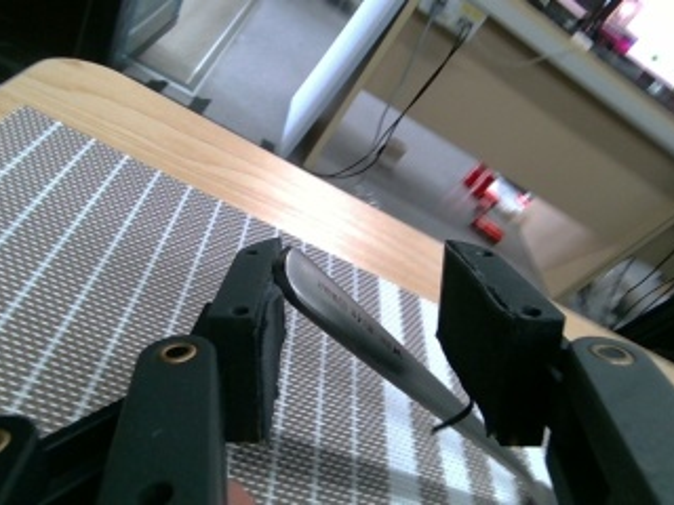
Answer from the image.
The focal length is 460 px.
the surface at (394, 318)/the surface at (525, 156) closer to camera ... the surface at (394, 318)
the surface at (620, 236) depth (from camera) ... 170 cm
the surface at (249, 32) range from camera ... 208 cm
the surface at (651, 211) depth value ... 161 cm
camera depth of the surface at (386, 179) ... 183 cm
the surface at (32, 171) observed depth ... 14 cm
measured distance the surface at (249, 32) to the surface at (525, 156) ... 136 cm
